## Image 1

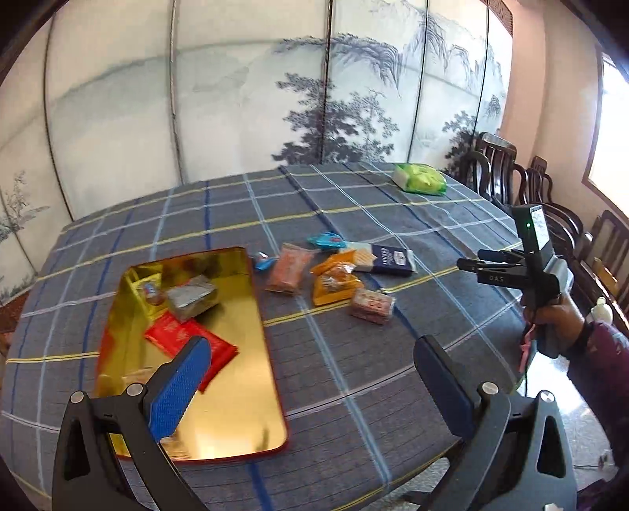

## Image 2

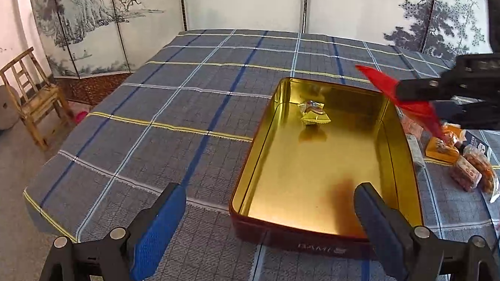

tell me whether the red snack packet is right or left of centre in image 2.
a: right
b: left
a

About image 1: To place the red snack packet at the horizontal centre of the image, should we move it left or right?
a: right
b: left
a

